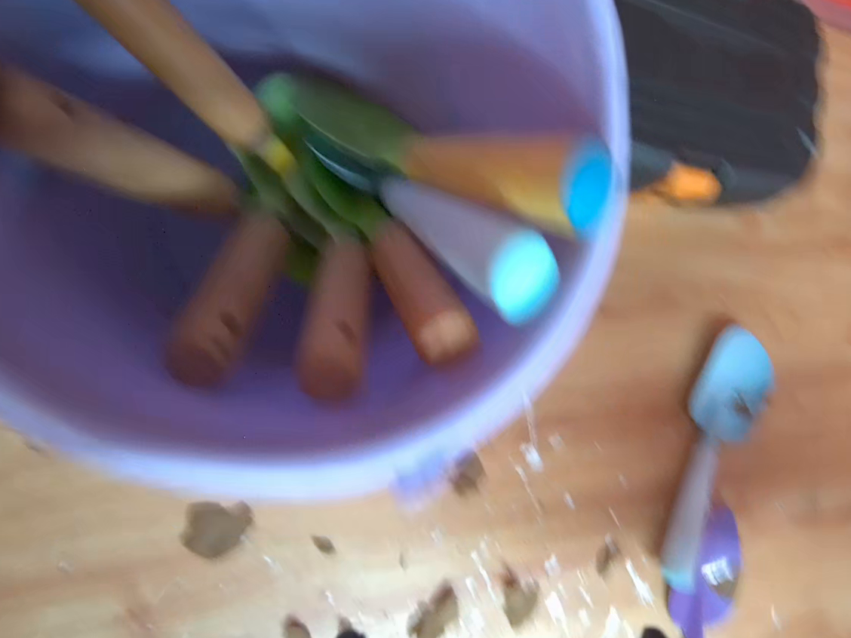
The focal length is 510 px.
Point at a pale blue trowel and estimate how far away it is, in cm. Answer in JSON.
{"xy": [733, 386], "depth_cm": 43.5}
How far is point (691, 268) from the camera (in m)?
0.425
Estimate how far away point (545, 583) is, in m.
0.370
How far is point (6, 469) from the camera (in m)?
0.246
